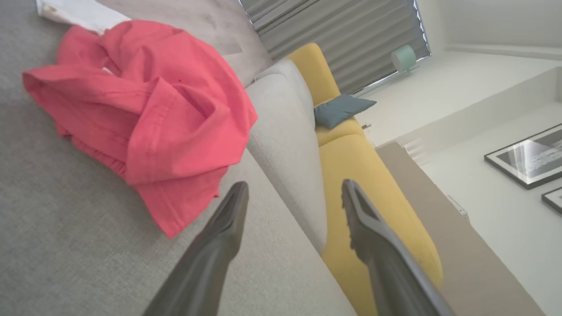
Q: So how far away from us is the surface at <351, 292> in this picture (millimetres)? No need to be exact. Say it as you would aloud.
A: seven hundred ninety-eight millimetres
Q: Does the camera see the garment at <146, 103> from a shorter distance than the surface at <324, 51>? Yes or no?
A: yes
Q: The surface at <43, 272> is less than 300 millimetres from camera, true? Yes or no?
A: yes
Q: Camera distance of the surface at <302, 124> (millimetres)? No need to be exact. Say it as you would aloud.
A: one thousand two hundred thirty-nine millimetres
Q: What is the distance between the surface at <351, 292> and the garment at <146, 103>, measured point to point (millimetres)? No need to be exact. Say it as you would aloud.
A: eight hundred sixty-eight millimetres
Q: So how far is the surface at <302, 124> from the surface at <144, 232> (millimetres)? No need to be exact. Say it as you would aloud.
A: one thousand eighty-four millimetres
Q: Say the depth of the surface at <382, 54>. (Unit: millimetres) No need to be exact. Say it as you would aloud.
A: three thousand four hundred forty-six millimetres
